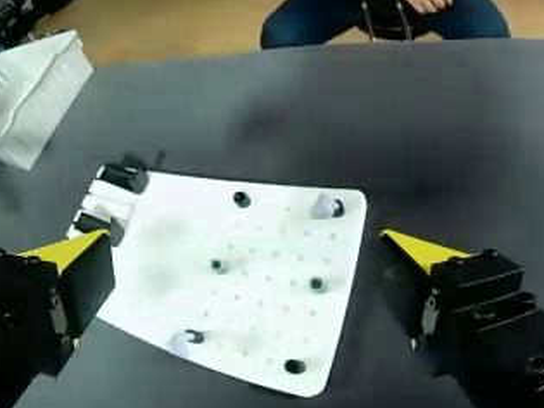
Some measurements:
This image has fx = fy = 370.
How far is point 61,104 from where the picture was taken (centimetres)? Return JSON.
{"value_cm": 50.1}
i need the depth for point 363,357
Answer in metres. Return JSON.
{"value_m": 0.230}
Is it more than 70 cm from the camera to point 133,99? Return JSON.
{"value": false}
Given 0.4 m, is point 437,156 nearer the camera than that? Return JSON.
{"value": true}
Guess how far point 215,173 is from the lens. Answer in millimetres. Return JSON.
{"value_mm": 348}
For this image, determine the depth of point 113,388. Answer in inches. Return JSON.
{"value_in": 10.8}
